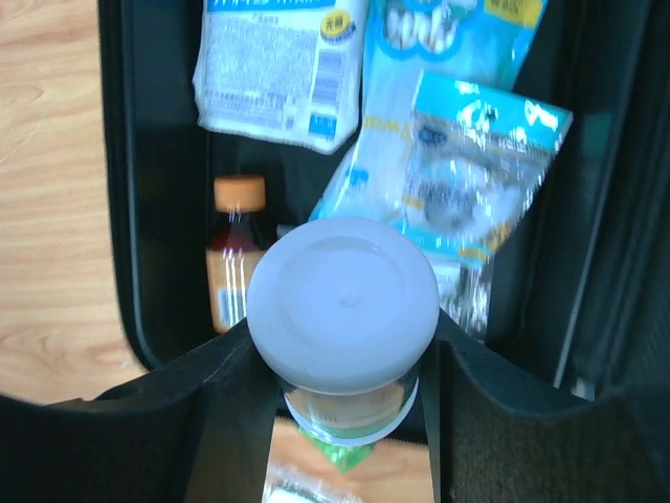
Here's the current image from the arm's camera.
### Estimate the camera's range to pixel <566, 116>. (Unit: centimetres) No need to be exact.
It's 22 cm away.

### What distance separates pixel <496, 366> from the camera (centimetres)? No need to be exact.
About 9 cm.

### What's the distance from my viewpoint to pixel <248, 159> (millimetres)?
Roughly 278 mm from the viewpoint.

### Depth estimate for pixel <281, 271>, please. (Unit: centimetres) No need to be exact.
About 11 cm.

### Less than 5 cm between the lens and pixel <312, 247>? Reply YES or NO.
NO

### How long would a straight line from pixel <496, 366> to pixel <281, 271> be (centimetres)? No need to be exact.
My estimate is 5 cm.

